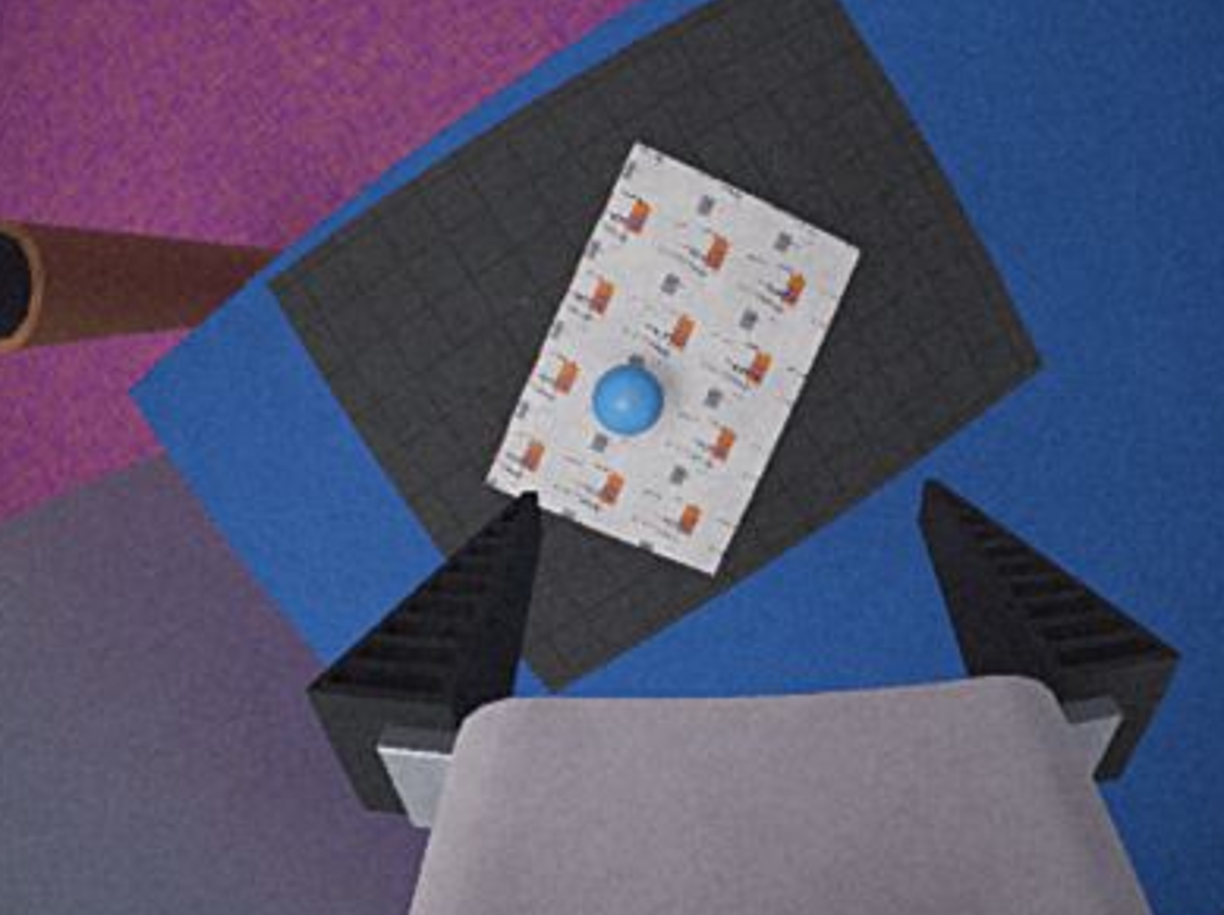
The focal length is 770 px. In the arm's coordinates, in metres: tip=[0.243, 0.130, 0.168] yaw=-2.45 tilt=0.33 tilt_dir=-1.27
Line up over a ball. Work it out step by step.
Ball: at (627, 400)
Going straight down, the gripper lands at: (654, 390)
Offset right in the image ≈ -0.015 m
Offset up in the image ≈ -0.004 m
Image right, in the arm's axes = (cos(yaw), sin(yaw)) = (cos(-2.45), sin(-2.45)) = (-0.770, -0.638)
Image up, in the arm's axes = (-sin(yaw), cos(yaw)) = (0.638, -0.770)
Move = offset right * image right + offset up * image up = -0.015 * (-0.770, -0.638) + (-0.004) * (0.638, -0.770) = (0.009, 0.013) m
Target = tip + move = (0.243, 0.130) + (0.009, 0.013) = (0.252, 0.143) m
Length of the move = sqrt(0.009^2 + 0.013^2) = 0.016 m
Lined up before moving (within 0.02 m)? 0.016 < 0.02, so yes
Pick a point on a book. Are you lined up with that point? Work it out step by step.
Book: at (709, 341)
Going straight down, the gripper lands at: (654, 390)
Offset right in the image ≈ 0.035 m
Offset up in the image ≈ 0.023 m
Image right, in the arm's axes = (cos(yaw), sin(yaw)) = (cos(-2.45), sin(-2.45)) = (-0.770, -0.638)
Image up, in the arm's axes = (-sin(yaw), cos(yaw)) = (0.638, -0.770)
Move = offset right * image right + offset up * image up = 0.035 * (-0.770, -0.638) + 0.023 * (0.638, -0.770) = (-0.012, -0.040) m
Target = tip + move = (0.243, 0.130) + (-0.012, -0.040) = (0.231, 0.090) m
Length of the move = sqrt((-0.012)^2 + (-0.040)^2) = 0.042 m
Lined up (within 0.02 m)? 0.042 >= 0.02, so no
